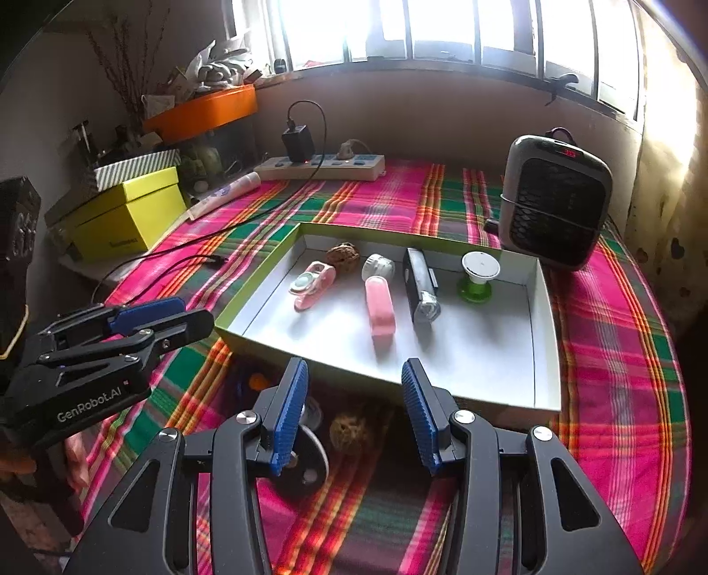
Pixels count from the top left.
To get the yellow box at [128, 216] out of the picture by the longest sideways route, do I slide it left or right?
right
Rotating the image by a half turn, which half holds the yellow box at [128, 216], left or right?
right
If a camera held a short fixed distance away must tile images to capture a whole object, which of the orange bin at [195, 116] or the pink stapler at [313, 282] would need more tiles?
the orange bin
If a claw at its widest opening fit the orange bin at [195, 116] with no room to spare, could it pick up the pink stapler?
yes
